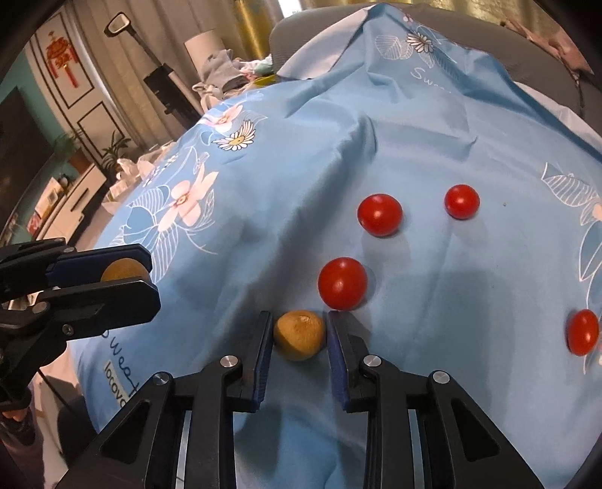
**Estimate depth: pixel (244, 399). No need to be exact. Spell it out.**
Seven centimetres

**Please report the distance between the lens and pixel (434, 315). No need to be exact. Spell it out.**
Eleven centimetres

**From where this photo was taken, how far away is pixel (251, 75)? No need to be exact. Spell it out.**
Forty-eight centimetres

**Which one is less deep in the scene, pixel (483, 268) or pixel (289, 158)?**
Pixel (483, 268)

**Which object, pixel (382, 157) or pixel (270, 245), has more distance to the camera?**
Pixel (382, 157)

